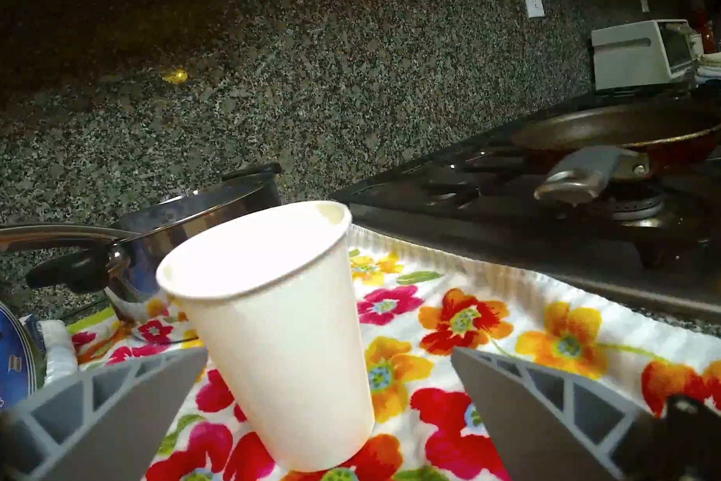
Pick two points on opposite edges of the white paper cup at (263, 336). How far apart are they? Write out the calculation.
Physical size: about 12.1 cm
Edge pixels: (250, 214), (278, 463)
Size in the image = sqrt((278 - 250)^2 + (463 - 214)^2) = 251 px
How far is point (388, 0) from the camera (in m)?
0.649
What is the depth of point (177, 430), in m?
0.216
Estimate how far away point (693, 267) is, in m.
0.201
